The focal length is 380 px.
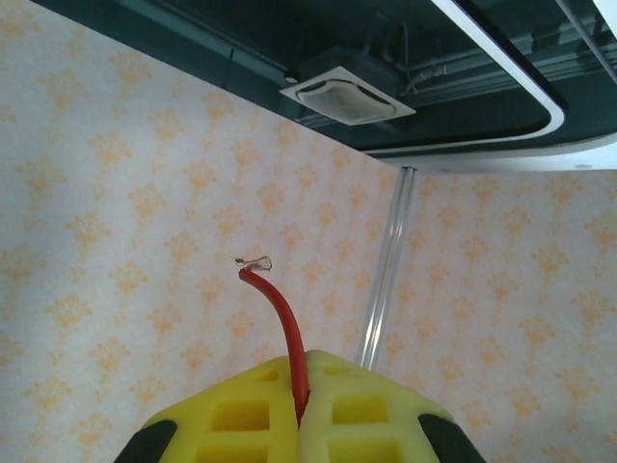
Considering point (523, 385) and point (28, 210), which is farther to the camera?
point (523, 385)

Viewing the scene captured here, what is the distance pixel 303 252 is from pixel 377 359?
0.329 metres

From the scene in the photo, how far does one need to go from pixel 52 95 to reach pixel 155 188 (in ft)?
0.601

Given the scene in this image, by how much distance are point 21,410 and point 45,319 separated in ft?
0.428

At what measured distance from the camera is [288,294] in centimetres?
77.5

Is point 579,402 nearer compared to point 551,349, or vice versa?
point 579,402

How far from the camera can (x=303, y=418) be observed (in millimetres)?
66

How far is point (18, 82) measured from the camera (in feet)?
1.609

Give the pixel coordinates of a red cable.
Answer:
(286, 322)

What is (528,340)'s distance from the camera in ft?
2.135

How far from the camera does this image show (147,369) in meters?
0.627

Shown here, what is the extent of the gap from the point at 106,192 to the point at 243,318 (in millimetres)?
328

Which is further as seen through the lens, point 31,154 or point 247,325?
point 247,325

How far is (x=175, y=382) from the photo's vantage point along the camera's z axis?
2.156ft

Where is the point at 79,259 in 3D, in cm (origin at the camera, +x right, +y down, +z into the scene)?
(-33.0, 4.0, 55.3)

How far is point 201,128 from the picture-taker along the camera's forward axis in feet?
2.090

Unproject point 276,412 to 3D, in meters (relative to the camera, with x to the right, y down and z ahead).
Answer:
(-0.005, 0.033, 0.070)

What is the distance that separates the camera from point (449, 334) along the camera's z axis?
769mm
